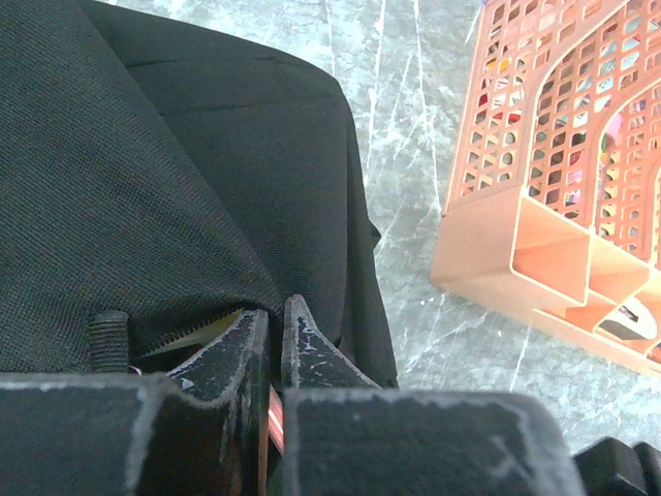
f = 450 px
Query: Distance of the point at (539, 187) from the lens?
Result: about 44.4 centimeters
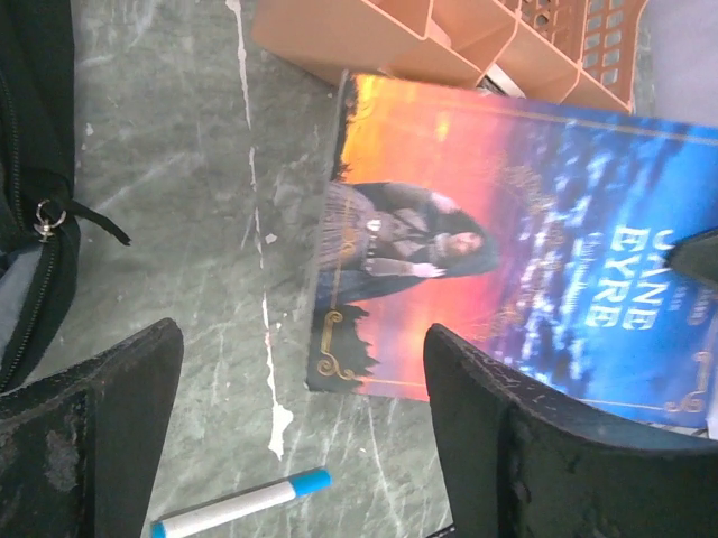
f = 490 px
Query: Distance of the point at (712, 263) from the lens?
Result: about 23.7 centimeters
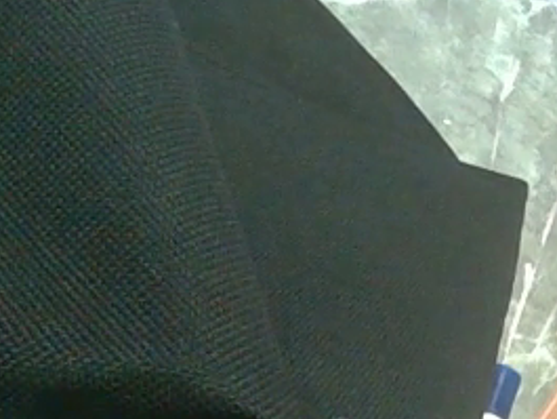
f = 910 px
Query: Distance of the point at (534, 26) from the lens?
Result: about 52.0 centimeters
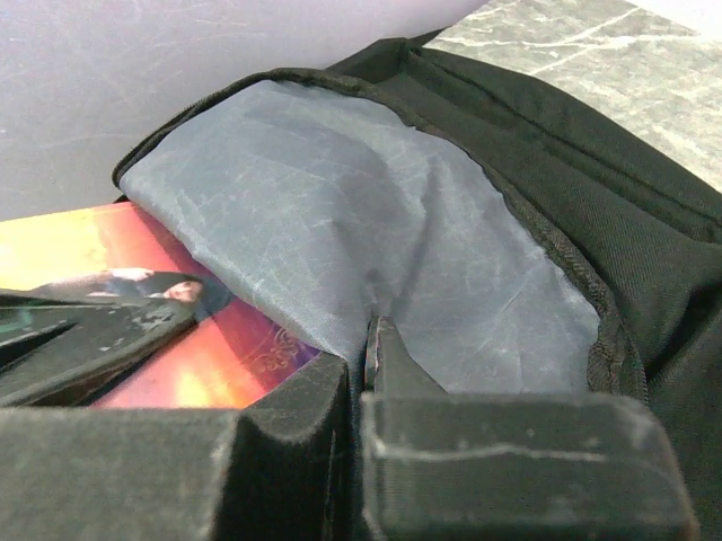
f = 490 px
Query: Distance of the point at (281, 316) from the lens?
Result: about 16.5 centimeters
